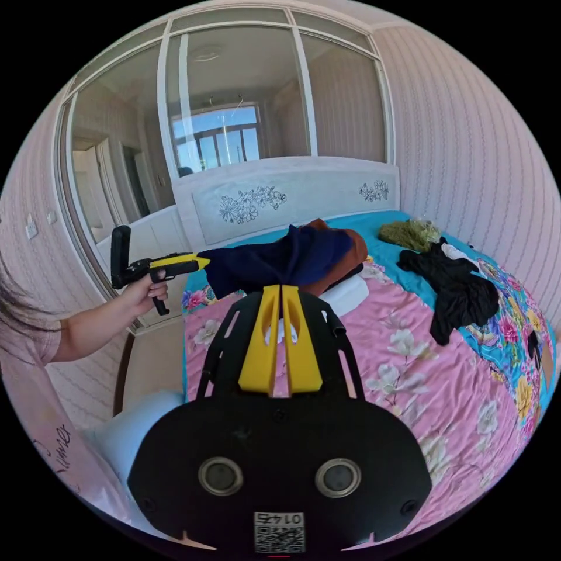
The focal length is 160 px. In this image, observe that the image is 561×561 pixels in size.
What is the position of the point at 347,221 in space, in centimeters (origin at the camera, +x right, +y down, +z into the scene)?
(46.8, -45.9, 105.5)

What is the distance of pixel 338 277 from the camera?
14.62 inches

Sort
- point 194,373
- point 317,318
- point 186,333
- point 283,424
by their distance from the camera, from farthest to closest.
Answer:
point 186,333 → point 194,373 → point 317,318 → point 283,424

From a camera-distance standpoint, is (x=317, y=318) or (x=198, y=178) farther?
(x=198, y=178)

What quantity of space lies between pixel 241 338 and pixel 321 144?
1344 millimetres

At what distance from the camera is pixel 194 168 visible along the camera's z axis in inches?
29.86

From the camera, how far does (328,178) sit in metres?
0.946

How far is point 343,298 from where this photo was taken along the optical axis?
43.3 centimetres

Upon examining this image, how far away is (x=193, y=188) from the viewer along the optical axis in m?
0.736

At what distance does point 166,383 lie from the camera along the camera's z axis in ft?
2.943

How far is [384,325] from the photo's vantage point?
41.6 cm

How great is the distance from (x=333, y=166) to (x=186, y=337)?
1283 mm

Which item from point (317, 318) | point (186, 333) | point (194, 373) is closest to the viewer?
point (317, 318)

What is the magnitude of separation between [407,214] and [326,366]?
179.1 centimetres

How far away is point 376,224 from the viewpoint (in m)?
1.007

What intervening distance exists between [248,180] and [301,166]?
351 millimetres

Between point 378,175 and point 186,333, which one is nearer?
point 186,333

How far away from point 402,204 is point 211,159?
5.567 feet

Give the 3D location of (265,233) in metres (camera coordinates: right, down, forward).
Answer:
(-0.102, -0.335, 1.000)

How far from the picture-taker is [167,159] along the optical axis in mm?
625

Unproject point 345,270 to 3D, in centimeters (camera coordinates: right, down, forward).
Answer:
(15.0, -3.8, 36.8)

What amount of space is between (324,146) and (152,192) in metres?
1.237

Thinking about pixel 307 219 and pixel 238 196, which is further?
pixel 307 219
